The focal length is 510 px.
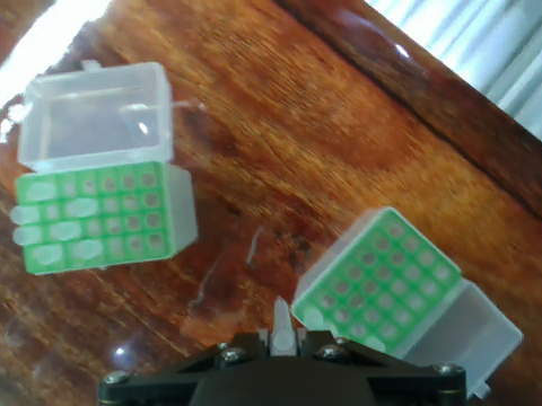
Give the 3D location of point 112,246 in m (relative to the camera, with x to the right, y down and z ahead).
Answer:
(-0.135, 0.037, 0.441)

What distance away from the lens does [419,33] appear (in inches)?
21.86

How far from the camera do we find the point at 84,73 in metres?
0.49

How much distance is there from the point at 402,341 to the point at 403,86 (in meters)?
0.28

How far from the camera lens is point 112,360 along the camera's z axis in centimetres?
58.0

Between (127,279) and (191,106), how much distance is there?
20.6 centimetres

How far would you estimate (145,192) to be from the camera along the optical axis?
0.44m

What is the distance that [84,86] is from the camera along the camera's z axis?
1.670 ft

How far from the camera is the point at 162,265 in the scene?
575 millimetres

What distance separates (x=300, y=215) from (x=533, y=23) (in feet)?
1.09

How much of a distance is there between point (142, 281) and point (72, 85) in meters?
0.22

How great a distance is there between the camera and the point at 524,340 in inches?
21.79

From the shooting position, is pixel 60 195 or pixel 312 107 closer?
pixel 60 195

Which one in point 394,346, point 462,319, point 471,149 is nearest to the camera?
point 394,346

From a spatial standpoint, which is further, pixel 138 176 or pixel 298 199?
pixel 298 199

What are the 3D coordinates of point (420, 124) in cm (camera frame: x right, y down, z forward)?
(16.5, -8.6, 55.6)

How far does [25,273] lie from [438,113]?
49.3 centimetres

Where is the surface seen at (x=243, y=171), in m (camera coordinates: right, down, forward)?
(-0.031, -0.035, 0.569)

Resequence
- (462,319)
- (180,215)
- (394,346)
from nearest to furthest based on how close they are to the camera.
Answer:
(394,346), (180,215), (462,319)

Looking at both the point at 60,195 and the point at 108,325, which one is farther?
the point at 108,325

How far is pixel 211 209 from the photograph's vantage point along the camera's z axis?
57.2 cm

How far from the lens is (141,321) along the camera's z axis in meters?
0.58

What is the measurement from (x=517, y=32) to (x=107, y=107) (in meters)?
0.45
